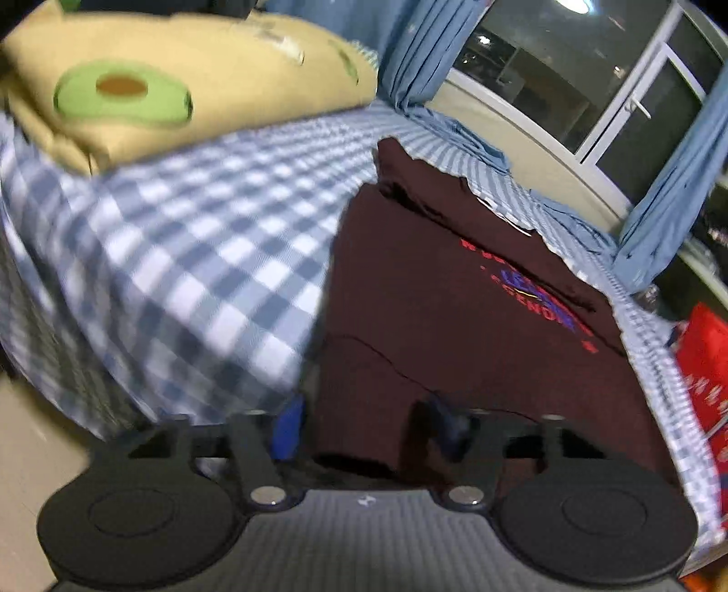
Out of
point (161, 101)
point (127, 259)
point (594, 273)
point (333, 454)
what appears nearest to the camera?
point (333, 454)

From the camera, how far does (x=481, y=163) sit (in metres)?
1.202

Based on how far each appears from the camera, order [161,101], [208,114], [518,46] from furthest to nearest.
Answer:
[518,46] > [208,114] > [161,101]

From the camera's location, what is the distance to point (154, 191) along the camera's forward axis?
0.682 ft

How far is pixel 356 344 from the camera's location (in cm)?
18.1

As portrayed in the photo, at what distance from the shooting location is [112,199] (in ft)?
0.585

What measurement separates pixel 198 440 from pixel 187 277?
0.126 m

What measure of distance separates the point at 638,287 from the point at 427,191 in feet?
4.429

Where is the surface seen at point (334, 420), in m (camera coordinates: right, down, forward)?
(-0.013, 0.045, 0.142)

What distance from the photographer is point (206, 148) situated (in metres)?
0.292

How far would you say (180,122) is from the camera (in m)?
0.239

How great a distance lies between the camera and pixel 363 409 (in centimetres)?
15.0

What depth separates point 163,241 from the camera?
182 millimetres

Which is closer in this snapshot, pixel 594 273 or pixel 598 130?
pixel 594 273

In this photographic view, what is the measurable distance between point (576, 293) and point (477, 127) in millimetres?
1165

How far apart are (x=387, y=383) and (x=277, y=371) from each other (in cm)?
5.8

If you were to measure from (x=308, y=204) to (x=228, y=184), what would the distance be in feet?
0.256

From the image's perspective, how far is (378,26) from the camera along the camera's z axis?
105.9 centimetres

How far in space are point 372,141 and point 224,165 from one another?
401 millimetres

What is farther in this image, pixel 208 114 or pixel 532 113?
pixel 532 113

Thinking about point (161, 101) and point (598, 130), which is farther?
point (598, 130)

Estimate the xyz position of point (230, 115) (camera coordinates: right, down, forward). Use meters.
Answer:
(-0.151, -0.226, 0.308)

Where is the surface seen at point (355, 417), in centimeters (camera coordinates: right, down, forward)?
(-0.5, 4.5, 14.5)
